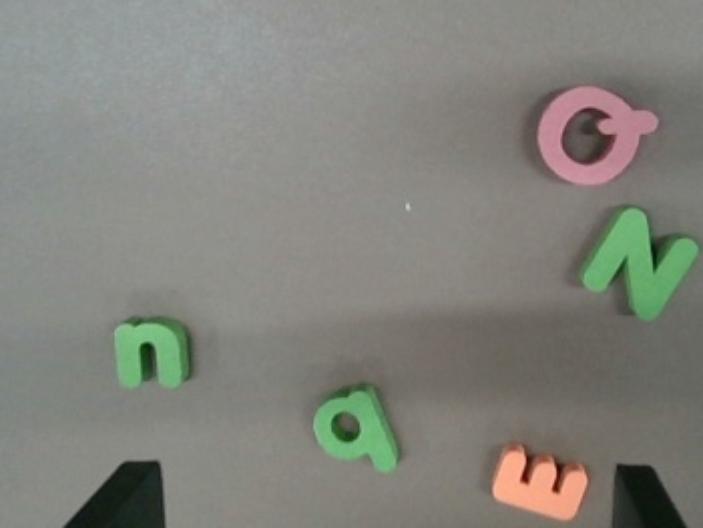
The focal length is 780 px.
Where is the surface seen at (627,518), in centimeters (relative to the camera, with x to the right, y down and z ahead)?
(4.9, 4.5, 13.6)

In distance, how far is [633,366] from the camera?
0.272 m

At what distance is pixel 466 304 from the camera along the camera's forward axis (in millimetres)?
275

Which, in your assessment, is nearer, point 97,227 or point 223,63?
point 223,63

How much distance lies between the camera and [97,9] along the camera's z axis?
0.266m

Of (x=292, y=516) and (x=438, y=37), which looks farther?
(x=292, y=516)

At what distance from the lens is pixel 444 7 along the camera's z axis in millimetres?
251

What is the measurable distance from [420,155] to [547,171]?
4.4 cm

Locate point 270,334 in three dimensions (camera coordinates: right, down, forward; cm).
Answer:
(-2.8, 2.5, 28.7)

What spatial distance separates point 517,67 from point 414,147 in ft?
0.144

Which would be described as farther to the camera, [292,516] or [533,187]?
[292,516]

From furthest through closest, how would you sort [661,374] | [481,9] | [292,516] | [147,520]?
1. [292,516]
2. [661,374]
3. [481,9]
4. [147,520]

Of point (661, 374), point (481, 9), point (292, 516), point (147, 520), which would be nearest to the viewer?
point (147, 520)

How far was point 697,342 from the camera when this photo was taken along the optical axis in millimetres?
267

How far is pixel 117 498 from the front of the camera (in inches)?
5.55

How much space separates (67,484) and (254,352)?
0.091 metres

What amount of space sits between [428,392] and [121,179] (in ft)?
0.434

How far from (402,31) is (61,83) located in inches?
4.66

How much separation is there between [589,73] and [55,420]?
23.1 cm

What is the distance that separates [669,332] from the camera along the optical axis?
268 millimetres

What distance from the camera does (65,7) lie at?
0.267 m

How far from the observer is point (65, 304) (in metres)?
0.294

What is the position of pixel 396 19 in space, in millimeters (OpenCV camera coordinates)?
(15, -81, 254)
